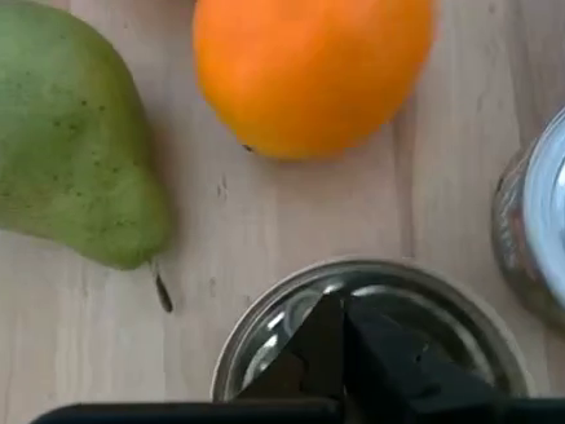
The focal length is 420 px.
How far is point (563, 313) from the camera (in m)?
0.12
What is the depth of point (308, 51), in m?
0.10
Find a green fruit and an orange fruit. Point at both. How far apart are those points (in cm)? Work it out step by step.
Green fruit: at (18, 137), depth ≈ 11.4 cm
Orange fruit: at (308, 63), depth ≈ 10.7 cm
Gap in the image plane ≈ 8.1 cm
Depth gap = 11.4 − 10.7 = 0.7 cm
Total distance = √(gap in the image plane² + depth gap²) = √(8.1² + 0.7²) = 8.1 cm
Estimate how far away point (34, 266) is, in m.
0.17
